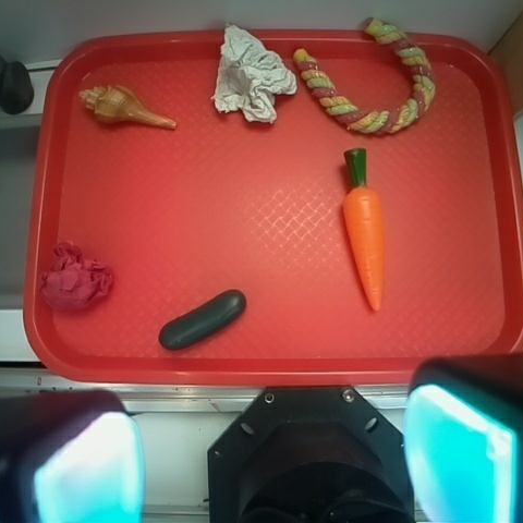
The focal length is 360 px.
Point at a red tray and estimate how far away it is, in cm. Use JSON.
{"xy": [274, 365], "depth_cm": 28.7}
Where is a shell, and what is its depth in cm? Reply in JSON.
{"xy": [125, 107], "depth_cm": 30.3}
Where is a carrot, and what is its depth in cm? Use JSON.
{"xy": [365, 233], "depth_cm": 29.0}
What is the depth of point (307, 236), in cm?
30.5
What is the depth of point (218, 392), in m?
0.289
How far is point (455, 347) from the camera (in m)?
0.296
